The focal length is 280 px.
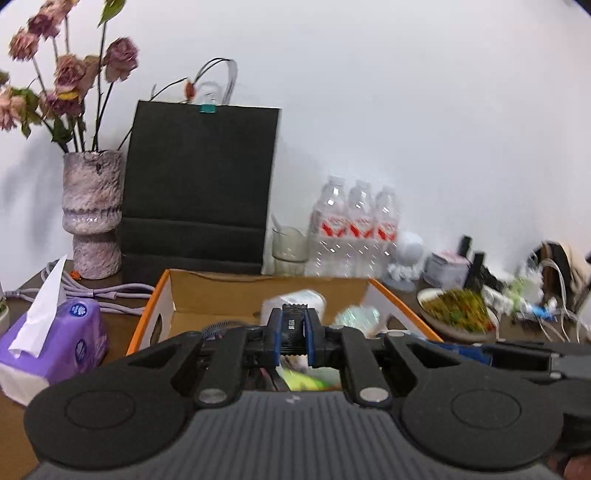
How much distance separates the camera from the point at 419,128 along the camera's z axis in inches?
22.64

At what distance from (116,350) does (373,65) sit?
2.346 feet

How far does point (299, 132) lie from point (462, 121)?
458mm

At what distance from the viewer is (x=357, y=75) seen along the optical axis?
0.512 m

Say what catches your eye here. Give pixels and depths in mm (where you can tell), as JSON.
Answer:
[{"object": "black paper bag", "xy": [200, 185], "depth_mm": 423}, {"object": "purple tissue pack", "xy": [55, 340]}, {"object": "small black block", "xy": [292, 334]}, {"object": "shimmering packet", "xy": [357, 318], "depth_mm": 359}, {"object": "orange-rimmed cardboard box", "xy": [229, 292], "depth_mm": 402}, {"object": "white wrapped pack", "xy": [296, 299]}]

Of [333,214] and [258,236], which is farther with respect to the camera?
[333,214]

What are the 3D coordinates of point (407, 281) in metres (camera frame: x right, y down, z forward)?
(0.275, 0.083, 0.628)

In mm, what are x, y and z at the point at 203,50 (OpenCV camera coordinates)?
(-187, -405, 437)

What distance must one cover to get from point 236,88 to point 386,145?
0.350 meters

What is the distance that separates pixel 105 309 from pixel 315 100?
55.1cm

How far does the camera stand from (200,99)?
471 millimetres

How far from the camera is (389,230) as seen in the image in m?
0.575

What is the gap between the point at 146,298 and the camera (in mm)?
406

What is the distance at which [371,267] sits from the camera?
620mm

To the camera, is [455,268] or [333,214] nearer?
[333,214]

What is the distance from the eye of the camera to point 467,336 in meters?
0.375

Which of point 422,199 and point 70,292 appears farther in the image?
point 422,199

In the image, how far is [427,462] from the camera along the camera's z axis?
1.38 inches
